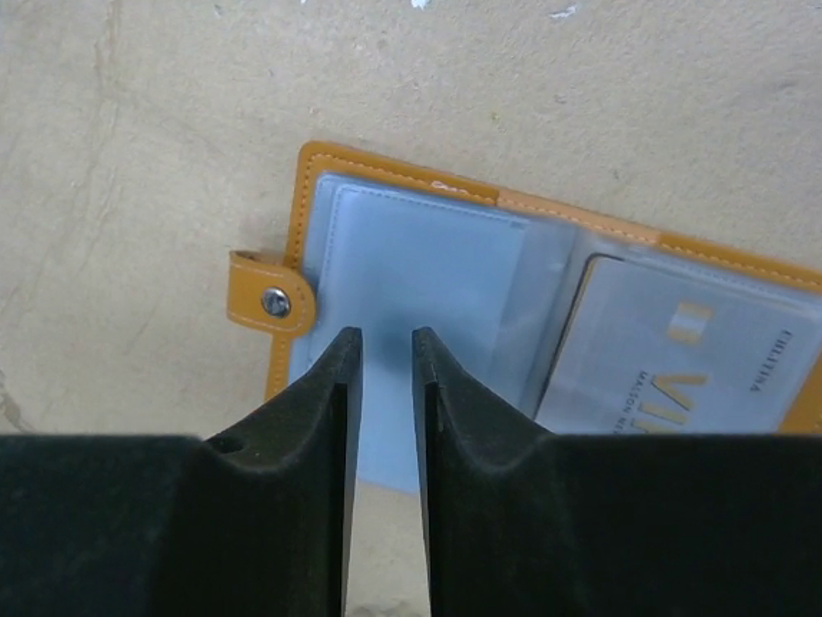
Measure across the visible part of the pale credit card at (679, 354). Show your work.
True size ≈ 6.4 cm
Opposite edges: (562, 342), (810, 368)
Size in the image = √((810 − 562)² + (368 − 342)²) = 249 px
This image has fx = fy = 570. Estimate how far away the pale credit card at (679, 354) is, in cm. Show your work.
Distance = focal length × true size ÷ size in the image = 570 × 6.4 ÷ 249 = 14.7 cm
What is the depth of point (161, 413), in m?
0.22
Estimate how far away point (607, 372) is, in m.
0.16
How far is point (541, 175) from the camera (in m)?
0.15
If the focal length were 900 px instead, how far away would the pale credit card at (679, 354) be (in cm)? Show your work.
Distance = focal length × true size ÷ size in the image = 900 × 6.4 ÷ 249 = 23.1 cm
